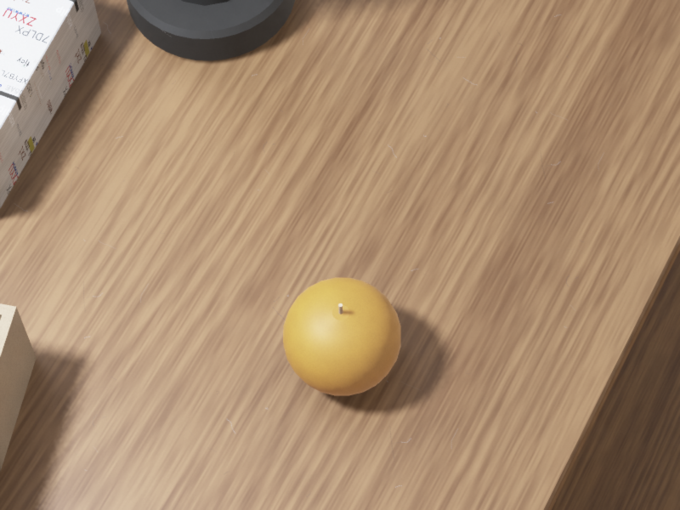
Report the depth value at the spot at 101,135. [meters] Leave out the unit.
1.32

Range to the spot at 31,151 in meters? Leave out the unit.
1.31

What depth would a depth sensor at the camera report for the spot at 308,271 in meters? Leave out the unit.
1.27

